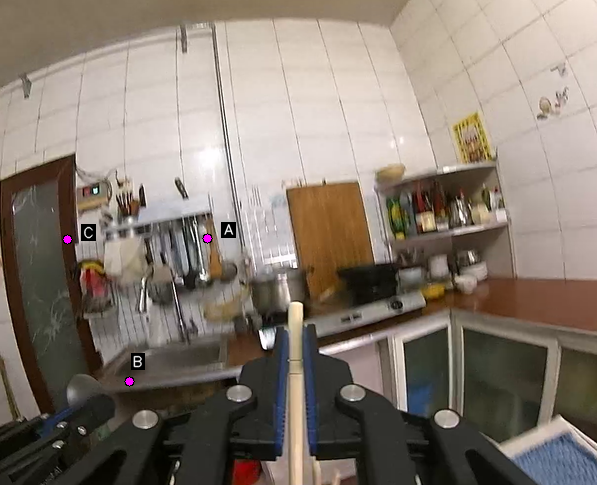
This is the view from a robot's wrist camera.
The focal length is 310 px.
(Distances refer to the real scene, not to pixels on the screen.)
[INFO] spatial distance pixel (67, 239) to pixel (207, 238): 0.85 m
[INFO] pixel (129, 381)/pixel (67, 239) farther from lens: Pixel (67, 239)
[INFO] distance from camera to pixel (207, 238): 1.50 m
